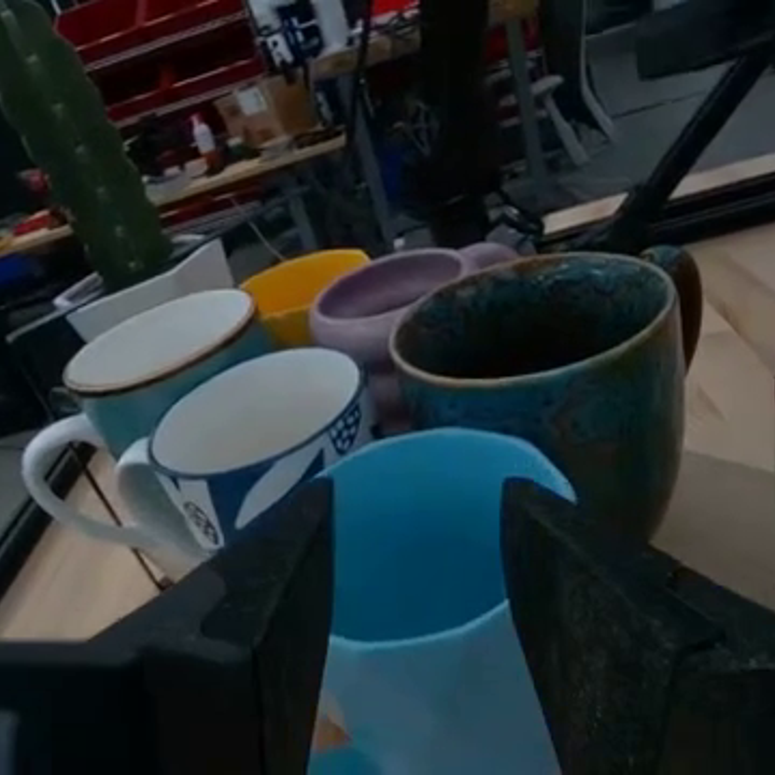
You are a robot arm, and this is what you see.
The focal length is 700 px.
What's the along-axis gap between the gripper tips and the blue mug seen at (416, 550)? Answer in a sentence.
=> Ignoring sideways offset, the blue mug seen at (416, 550) is ahead of the fingertips along the tool axis by 0.104 m.
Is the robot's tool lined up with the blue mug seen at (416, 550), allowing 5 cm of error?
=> no
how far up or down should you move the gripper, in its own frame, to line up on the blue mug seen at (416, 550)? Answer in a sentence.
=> The gripper's vertical error to the blue mug seen at (416, 550), expressed in its own frame, is 0.073 m down.
